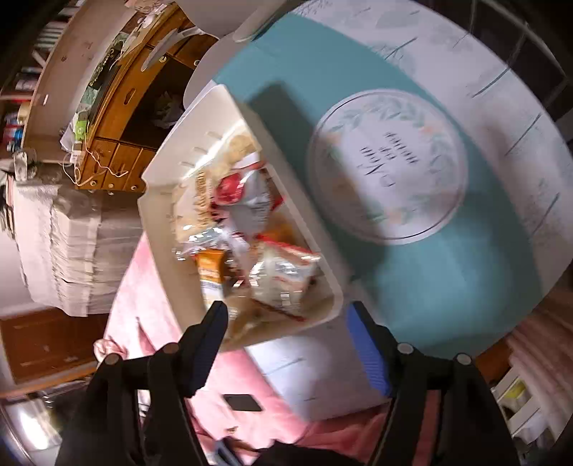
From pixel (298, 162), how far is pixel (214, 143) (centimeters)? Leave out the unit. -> 15.7
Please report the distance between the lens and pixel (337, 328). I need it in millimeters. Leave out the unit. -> 262
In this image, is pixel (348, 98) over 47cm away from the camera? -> nope
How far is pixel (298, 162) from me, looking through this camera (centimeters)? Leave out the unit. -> 26.9
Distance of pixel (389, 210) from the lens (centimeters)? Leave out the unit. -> 22.6
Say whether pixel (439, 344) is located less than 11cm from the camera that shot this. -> nope
